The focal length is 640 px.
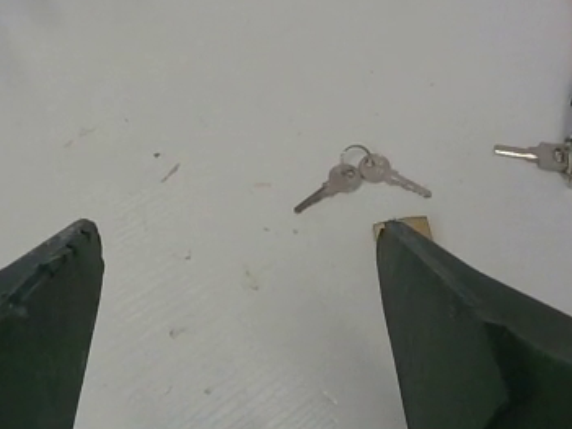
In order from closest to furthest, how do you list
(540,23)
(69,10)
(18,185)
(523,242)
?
(523,242)
(18,185)
(540,23)
(69,10)

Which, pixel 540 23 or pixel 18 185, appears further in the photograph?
pixel 540 23

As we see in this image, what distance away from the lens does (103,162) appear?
1.285ft

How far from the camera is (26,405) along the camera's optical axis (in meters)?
0.099

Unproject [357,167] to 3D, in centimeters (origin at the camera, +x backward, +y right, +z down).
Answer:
(-38.0, 4.2, -2.9)

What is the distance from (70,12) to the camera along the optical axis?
0.447 m

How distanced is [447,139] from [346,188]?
69 mm

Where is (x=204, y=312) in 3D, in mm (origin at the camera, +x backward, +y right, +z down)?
(-349, -45, 53)

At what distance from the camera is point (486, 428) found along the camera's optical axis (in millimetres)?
90

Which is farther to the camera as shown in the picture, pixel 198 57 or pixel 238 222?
pixel 198 57

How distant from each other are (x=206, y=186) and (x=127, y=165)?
53 mm

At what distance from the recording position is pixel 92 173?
389 mm

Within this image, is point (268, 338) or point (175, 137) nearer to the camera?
point (268, 338)

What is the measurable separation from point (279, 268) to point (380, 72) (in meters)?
0.147

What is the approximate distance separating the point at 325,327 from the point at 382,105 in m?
0.145

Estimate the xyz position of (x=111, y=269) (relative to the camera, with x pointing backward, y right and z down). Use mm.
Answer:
(-361, -100, 31)

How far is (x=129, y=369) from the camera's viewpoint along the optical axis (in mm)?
337

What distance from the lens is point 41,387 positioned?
10.5 cm

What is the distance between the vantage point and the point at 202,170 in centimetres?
38.6

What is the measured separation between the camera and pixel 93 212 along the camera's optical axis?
1.237 feet

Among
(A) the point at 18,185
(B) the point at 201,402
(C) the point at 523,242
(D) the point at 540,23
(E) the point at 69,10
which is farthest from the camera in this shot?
(E) the point at 69,10

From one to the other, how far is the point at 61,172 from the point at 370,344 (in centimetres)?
21.4

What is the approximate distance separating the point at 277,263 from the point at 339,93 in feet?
0.393
